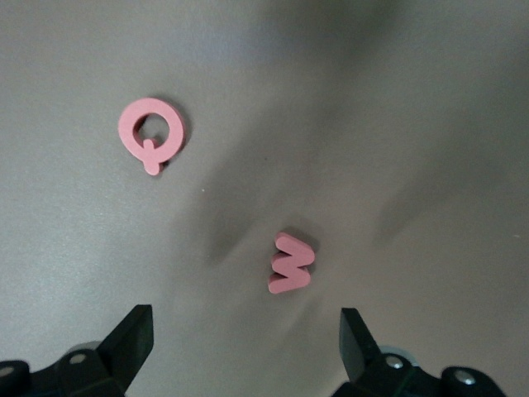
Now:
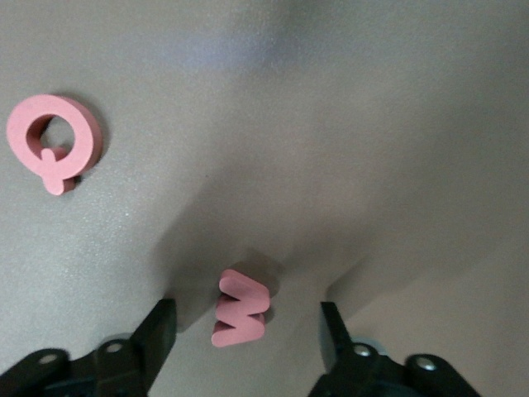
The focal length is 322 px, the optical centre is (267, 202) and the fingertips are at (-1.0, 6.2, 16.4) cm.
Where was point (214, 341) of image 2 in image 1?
[271, 289]
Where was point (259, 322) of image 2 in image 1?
[306, 273]
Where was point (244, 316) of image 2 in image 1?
[294, 268]
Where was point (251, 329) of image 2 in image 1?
[300, 278]
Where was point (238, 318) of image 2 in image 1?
[290, 270]
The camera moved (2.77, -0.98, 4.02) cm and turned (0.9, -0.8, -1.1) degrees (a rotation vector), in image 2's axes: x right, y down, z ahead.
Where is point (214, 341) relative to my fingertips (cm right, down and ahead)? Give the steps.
In image 1: (271, 289)
Lens distortion: small
Corrected for the turn = (271, 289) rotated by (-0.9, 0.8, 1.1) degrees = (274, 295)
Shift in x = 274 − 214 = 60 px
Pixels from centre = 274 − 267 = 7 px
Depth = (focal length × move right − pixels from centre × move ahead) ÷ shift = (322 × 2.77 − 7 × 4.02) ÷ 60 = (891.94 − 28.14) ÷ 60 = 863.8 ÷ 60 = 14.4 cm
Right of the camera = (x − centre x) × depth ÷ focal length = (214 − 267) × 14.4 ÷ 322 = -2.4 cm
Down from the camera = (y − centre y) × depth ÷ focal length = (341 − 202) × 14.4 ÷ 322 = 6.2 cm
From the fingertips = (right, down, depth) − fingertips = (-2.4, 6.2, 14.4) − (-1.0, 6.2, 16.4) = (-1.4, 0.0, -2.0) cm
Between the fingers? yes
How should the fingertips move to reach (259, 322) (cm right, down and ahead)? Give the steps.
In image 1: (306, 273)
Lens distortion: small
Corrected for the turn = (306, 273) rotated by (-0.9, 0.8, 1.1) degrees = (309, 279)
Shift in x = 309 − 259 = 50 px
Pixels from centre = 309 − 267 = 42 px
Depth = (focal length × move right − pixels from centre × move ahead) ÷ shift = (322 × 2.77 − 42 × 4.02) ÷ 50 = (891.94 − 168.84) ÷ 50 = 723.1 ÷ 50 = 14.5 cm
Right of the camera = (x − centre x) × depth ÷ focal length = (259 − 267) × 14.5 ÷ 322 = -0.4 cm
Down from the camera = (y − centre y) × depth ÷ focal length = (322 − 202) × 14.5 ÷ 322 = 5.4 cm
From the fingertips = (right, down, depth) − fingertips = (-0.4, 5.4, 14.5) − (-1.0, 6.2, 16.4) = (0.6, -0.8, -1.9) cm
Between the fingers? yes
